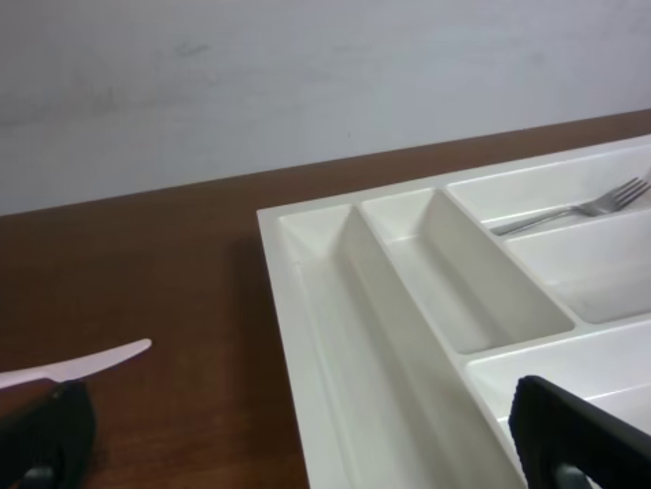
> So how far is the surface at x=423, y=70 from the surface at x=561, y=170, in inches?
9.2 in
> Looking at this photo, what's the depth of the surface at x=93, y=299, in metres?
0.411 m
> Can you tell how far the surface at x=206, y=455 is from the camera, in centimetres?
26.8 cm
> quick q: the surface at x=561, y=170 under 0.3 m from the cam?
no
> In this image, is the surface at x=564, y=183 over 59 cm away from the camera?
no
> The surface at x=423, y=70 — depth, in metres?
0.586 m
